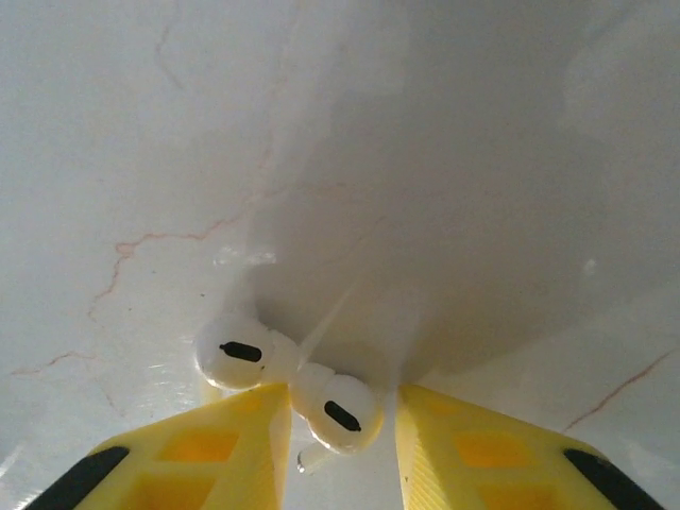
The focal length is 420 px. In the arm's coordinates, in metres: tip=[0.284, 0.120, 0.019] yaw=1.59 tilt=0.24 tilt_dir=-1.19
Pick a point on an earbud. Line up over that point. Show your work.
Earbud: at (241, 355)
Spot straight below the gripper: (343, 404)
Error right in the image ≈ -0.019 m
Error up in the image ≈ 0.017 m
Image right, in the arm's axes = (cos(yaw), sin(yaw)) = (cos(1.59), sin(1.59)) = (-0.019, 1.000)
Image up, in the arm's axes = (-sin(yaw), cos(yaw)) = (-1.000, -0.019)
Move = error right × image right + error up × image up = -0.019 × (-0.019, 1.000) + 0.017 × (-1.000, -0.019) = (-0.017, -0.019) m
New position = tip + move = (0.284, 0.120) + (-0.017, -0.019) = (0.267, 0.101) m
Distance to move = √((-0.017)² + (-0.019)²) = 0.025 m
Lined up to begin with (within 0.02 m)? 0.025 ≥ 0.02, so no
